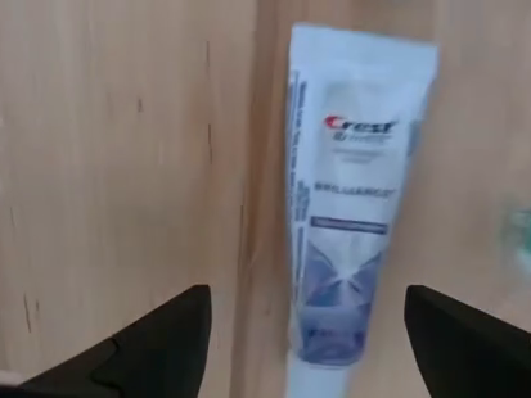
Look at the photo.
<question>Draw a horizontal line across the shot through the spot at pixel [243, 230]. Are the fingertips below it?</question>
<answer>yes</answer>
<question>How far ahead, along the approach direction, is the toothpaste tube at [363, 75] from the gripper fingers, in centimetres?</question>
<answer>1.0 centimetres</answer>
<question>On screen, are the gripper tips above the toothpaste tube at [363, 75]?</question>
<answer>no</answer>
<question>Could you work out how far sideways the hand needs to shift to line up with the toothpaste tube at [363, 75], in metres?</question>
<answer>0.011 metres to the right</answer>
